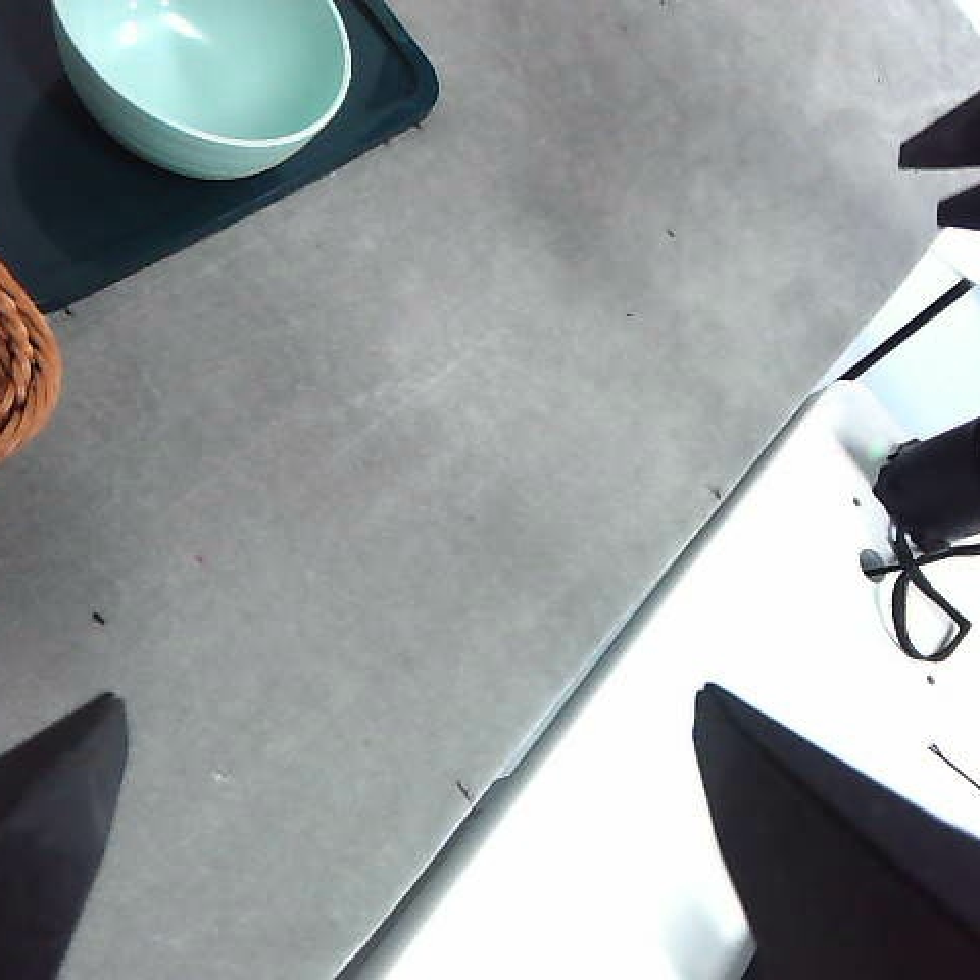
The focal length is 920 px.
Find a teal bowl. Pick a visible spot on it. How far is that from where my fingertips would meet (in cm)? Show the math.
Where the fingertips would meet: at (421, 714), depth ~ 12.3 cm
Teal bowl: at (215, 90), depth ~ 42.3 cm
Ahead = object depth - fingertip depth = 42.3 - 12.3 = 30.0 cm
Right of the fingertips ~ -9.1 cm
Down from the fingertips ~ -21.2 cm
Total distance = sqrt(ahead**2 + right**2 + down**2) = sqrt(30.0**2 + (-9.1)**2 + (-21.2)**2) = 37.8 cm
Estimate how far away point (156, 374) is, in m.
0.37
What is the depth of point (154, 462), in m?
0.36
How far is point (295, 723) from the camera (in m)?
0.35
